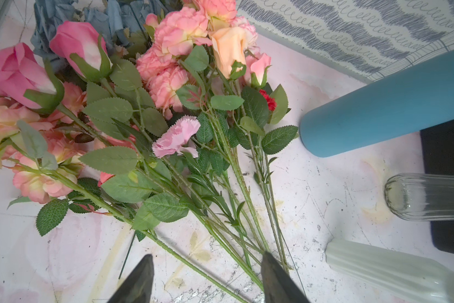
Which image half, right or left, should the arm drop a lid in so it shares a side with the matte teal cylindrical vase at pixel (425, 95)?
Right

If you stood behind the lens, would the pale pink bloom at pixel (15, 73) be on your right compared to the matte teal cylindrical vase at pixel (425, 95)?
No

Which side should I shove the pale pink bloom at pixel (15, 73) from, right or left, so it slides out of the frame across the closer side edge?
Right

